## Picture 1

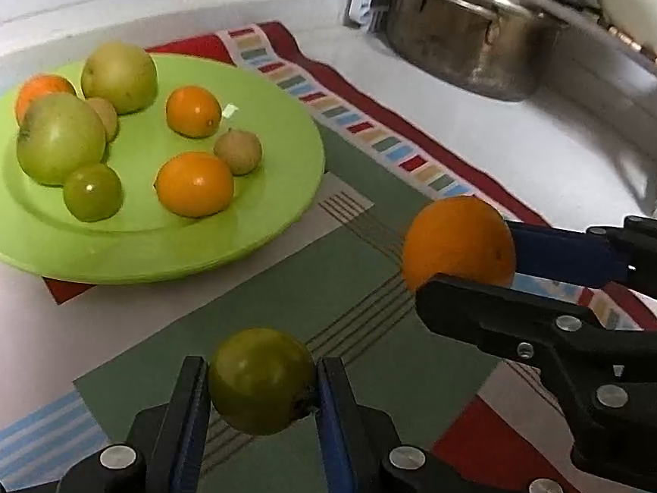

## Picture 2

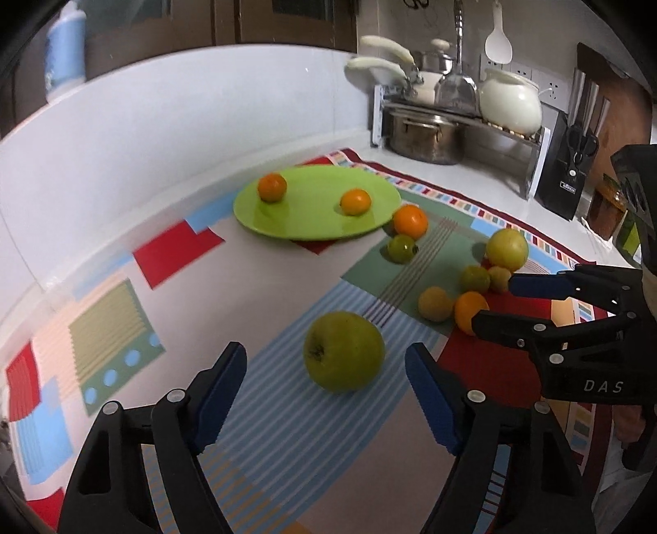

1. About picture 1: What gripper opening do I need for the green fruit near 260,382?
Best guess: 0.028m.
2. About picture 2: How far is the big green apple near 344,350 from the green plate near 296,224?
Straight line: 0.194m.
